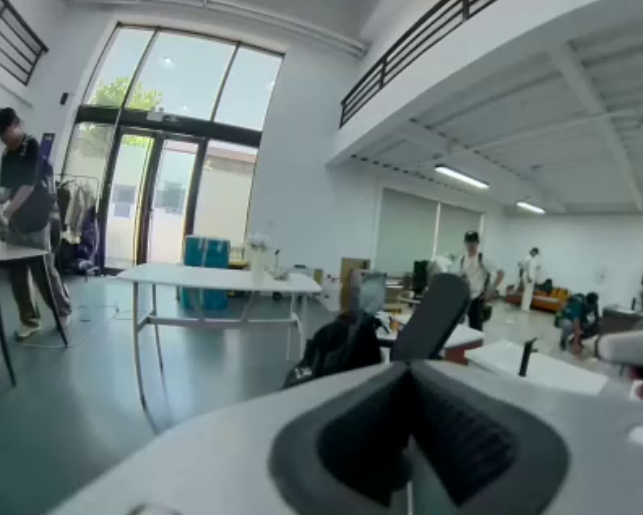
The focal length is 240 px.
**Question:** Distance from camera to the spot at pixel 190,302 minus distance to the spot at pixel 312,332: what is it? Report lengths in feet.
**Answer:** roughly 1.7 feet

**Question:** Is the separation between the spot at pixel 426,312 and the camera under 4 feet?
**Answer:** yes

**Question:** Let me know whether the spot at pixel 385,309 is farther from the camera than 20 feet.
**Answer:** no

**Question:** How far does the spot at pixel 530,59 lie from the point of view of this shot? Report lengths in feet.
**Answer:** roughly 3.5 feet

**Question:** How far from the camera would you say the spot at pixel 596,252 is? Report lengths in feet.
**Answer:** roughly 10.3 feet

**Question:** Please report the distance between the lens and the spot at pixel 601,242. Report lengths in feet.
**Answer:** roughly 9.9 feet

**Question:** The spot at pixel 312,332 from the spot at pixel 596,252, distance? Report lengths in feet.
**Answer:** roughly 19.5 feet

